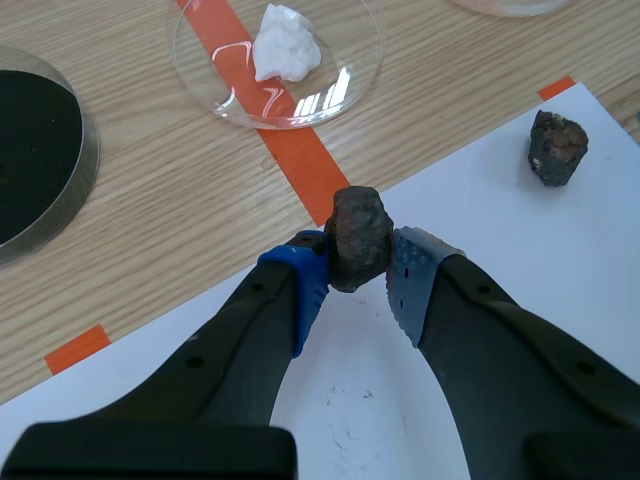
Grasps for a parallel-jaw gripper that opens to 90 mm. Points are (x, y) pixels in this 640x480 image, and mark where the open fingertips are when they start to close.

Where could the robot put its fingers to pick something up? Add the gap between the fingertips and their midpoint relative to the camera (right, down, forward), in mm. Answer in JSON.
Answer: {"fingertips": [[502, 121], [580, 194]], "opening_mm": 42, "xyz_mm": [87, -36, 156]}

